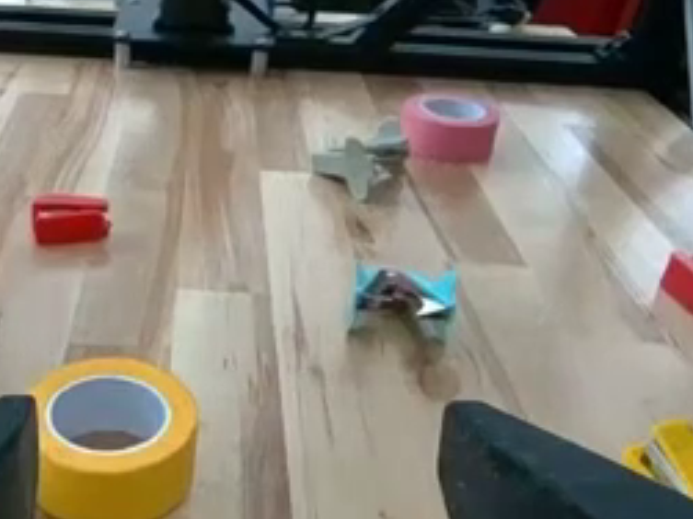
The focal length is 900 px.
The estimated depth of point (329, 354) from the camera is 0.39 m.
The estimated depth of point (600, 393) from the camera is 0.40 m.
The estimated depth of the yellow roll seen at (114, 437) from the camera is 0.31 m.
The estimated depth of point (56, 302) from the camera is 0.39 m.
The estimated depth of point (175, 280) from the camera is 0.43 m.
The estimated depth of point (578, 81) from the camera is 0.80 m.
